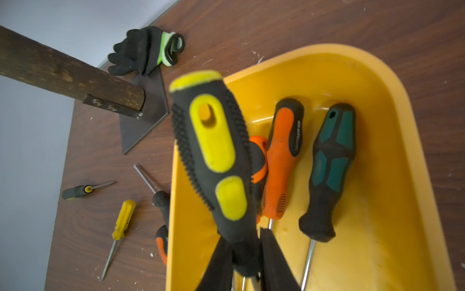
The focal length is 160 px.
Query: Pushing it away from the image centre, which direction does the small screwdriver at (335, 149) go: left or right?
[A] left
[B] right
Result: B
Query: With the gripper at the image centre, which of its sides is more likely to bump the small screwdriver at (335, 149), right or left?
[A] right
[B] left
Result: A
